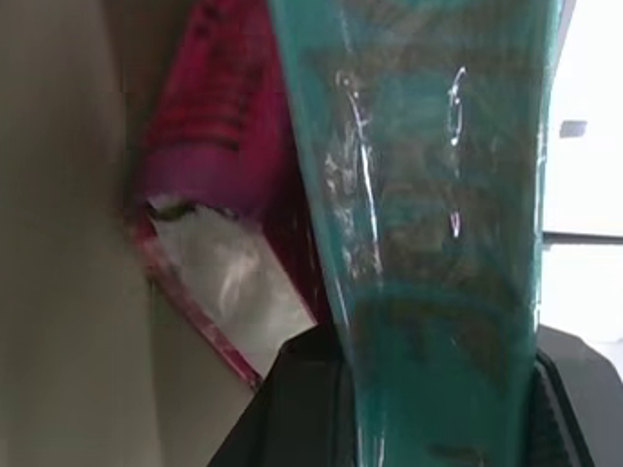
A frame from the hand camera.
The distance from the camera to pixel x=431, y=131 is 7 cm.
The distance from the camera to pixel x=520, y=69 is 7 cm.
The distance from the camera to the teal cover near x=437, y=223 is 7 cm.
The distance from the camera to pixel x=339, y=359 is 8 cm.
The distance from the camera to pixel x=500, y=151 is 7 cm.
